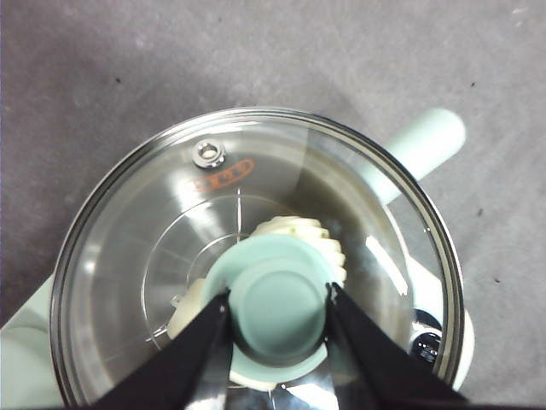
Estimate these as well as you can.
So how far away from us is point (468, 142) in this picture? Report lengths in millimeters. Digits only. 368
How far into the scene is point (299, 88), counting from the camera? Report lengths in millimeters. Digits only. 349
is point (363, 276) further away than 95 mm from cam Yes
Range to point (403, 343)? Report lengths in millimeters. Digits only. 177
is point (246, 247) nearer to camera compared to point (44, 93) Yes
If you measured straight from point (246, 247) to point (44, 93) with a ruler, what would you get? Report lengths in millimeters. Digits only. 279
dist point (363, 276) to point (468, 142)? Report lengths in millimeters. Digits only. 245
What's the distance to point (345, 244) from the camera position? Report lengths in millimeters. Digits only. 194
